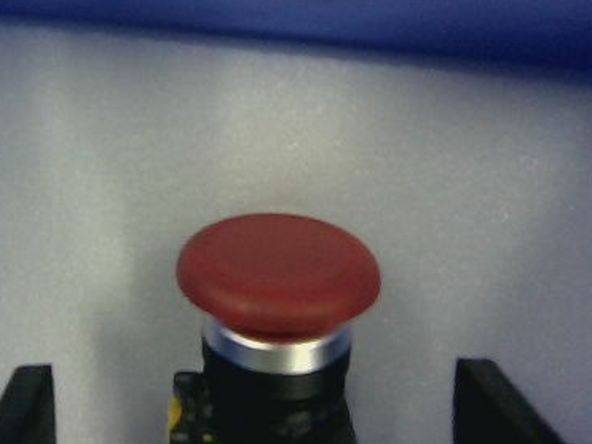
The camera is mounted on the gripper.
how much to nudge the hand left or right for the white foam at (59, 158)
Looks like 4.1 cm left.
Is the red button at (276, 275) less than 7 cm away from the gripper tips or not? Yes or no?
yes
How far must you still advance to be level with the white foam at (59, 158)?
The white foam at (59, 158) is 0.7 cm ahead.
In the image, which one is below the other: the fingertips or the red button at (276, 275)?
In the image, the fingertips are below the red button at (276, 275).
